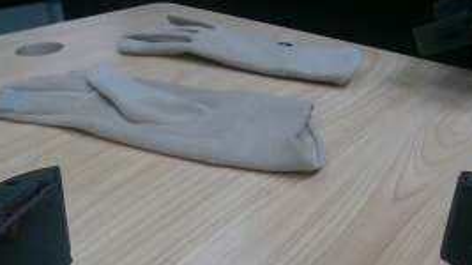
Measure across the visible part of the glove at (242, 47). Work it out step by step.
Real size ≈ 23.1 cm
Edge pixels: (133, 31), (357, 64)
Size in pixels = √((357 − 133)² + (64 − 31)²) = 226 px
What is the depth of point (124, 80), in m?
0.285
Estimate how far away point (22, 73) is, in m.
0.358
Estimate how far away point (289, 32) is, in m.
0.469
